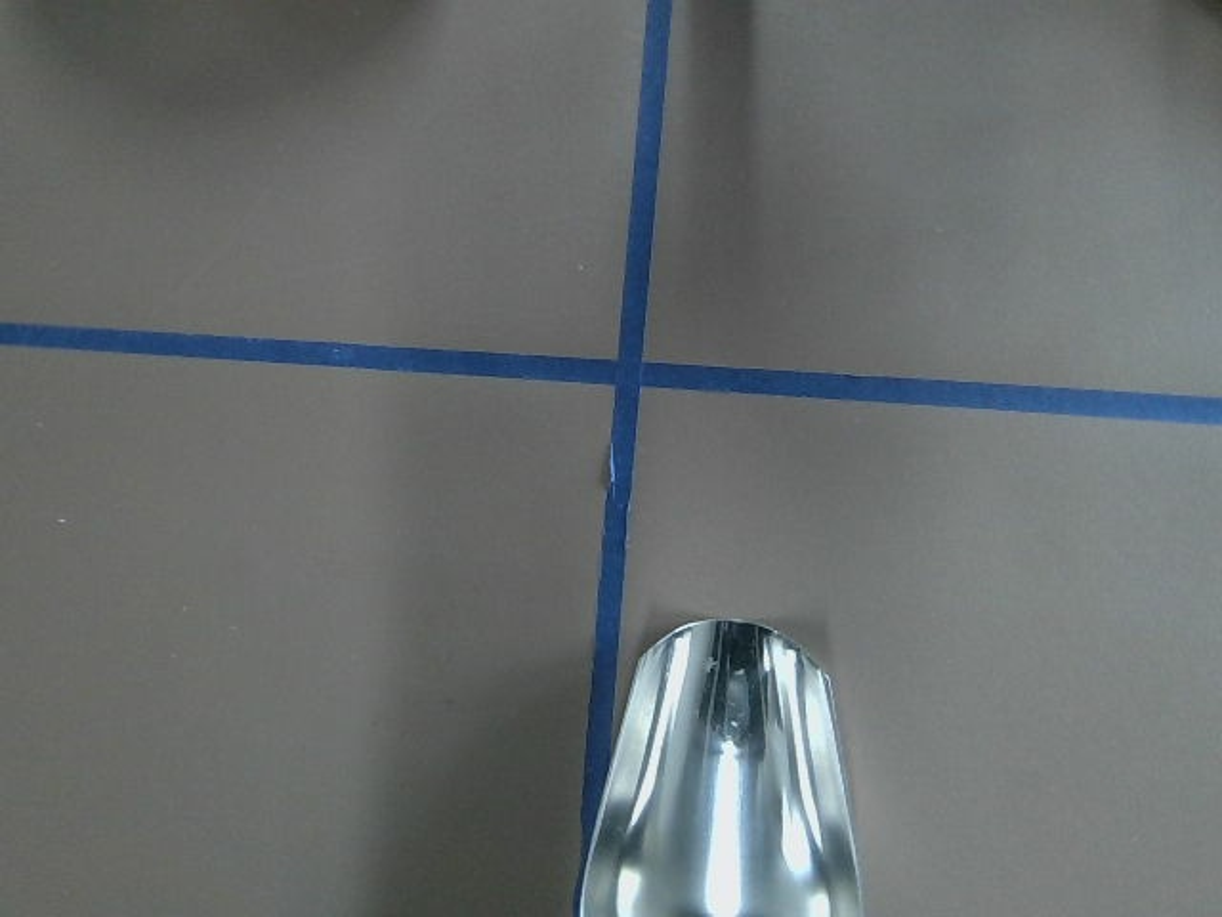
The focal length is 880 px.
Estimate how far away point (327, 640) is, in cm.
36.5
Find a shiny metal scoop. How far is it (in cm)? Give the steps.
Position in the image: (726, 782)
Edge pixels: (610, 767), (844, 767)
Size in the image = 844 - 610 = 234 px
Physical size ~ 8.6 cm
Depth = focal length * physical size / size in the image = 880 * 8.6 / 234 = 32.3 cm
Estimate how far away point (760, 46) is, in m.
0.347
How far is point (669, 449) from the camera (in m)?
0.348
